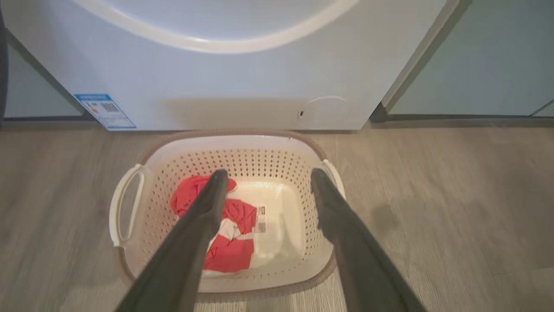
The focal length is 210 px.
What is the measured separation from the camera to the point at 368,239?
0.228 ft

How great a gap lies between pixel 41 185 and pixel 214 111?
0.453 meters

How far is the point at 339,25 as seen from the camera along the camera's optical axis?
293 millimetres

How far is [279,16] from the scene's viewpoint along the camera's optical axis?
296 millimetres

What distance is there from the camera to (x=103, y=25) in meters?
0.277

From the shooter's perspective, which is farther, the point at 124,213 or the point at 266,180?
the point at 266,180

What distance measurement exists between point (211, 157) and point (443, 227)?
0.512 m

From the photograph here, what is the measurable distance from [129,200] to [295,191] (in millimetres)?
297

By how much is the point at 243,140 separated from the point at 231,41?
0.158 m

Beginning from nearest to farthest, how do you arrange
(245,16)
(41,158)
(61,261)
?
(245,16)
(61,261)
(41,158)

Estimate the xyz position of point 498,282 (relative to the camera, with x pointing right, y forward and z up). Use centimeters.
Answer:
(44.9, 39.8, -26.7)

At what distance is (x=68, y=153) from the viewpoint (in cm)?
51.8

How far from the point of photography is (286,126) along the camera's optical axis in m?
0.510

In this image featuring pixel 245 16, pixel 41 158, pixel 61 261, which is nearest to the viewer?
pixel 245 16

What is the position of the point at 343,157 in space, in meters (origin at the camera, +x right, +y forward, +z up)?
(0.167, 0.523, -0.019)

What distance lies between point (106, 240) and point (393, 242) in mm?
577

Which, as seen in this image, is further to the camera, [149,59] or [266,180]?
[266,180]

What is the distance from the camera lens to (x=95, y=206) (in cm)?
44.8

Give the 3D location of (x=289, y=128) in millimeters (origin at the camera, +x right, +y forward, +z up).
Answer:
(33, 518, 51)

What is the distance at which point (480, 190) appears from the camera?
19.68 inches

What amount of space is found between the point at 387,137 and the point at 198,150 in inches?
18.61

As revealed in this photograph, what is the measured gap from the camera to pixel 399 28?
0.299 metres
